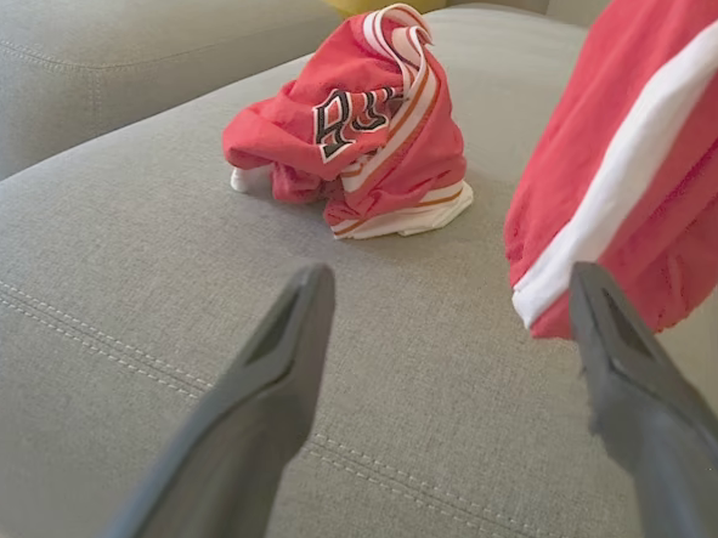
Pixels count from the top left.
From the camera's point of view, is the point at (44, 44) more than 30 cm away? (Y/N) Y.
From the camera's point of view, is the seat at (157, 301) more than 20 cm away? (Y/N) Y.
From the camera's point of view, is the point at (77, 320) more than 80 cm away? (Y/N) N.
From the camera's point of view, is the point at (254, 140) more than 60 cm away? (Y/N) N.
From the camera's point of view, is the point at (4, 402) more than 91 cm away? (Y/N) N.
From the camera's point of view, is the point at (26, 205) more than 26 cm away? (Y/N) Y.
